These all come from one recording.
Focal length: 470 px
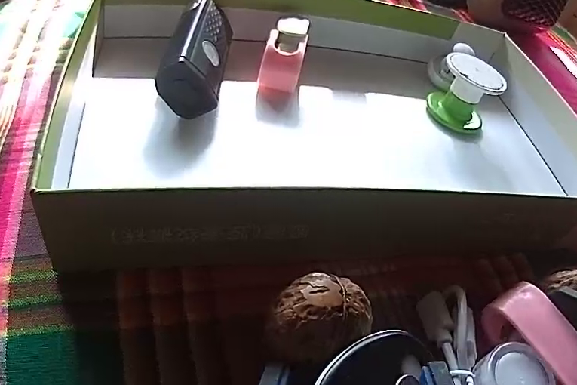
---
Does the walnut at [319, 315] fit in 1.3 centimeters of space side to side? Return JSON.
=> {"value": false}
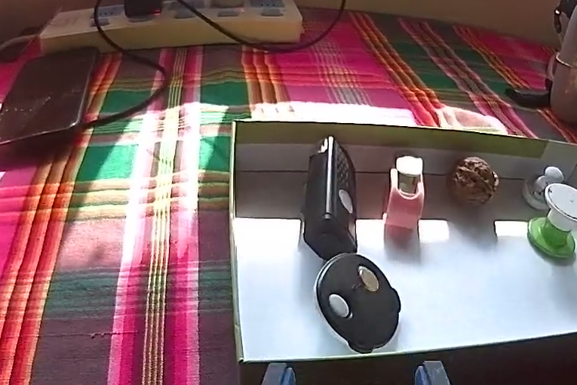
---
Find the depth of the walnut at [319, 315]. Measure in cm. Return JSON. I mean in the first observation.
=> {"value_cm": 11.5}
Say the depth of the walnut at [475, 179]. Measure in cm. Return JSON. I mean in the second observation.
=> {"value_cm": 25.8}
